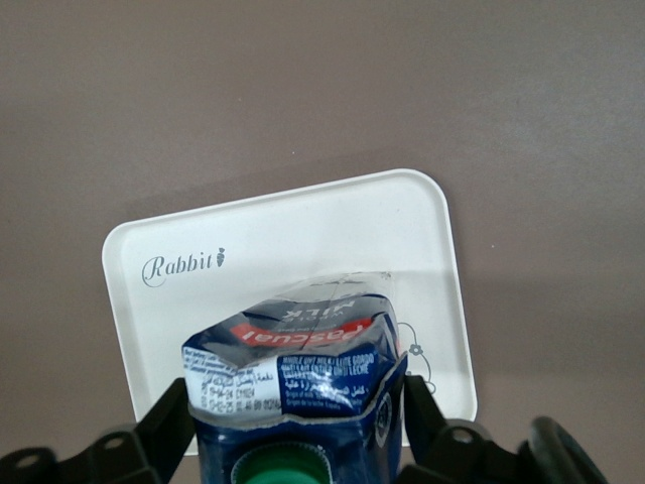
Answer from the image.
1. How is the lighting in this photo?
Rather dim but clear
2. What distance is the milk at (292, 389) from the camera at (m)? A rough figure will do.
0.12 metres
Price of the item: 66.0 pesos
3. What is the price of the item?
66.0 pesos
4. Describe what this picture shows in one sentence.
A robot gripper holds a blue Pascual milk carton with a green cap over a white tray marked "Rabbit" on a plain brownish surface.
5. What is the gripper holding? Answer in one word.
Carton
6. Need depth of pixel (47, 355) from the camera. In m, please. A rough figure will do.
0.39 metres
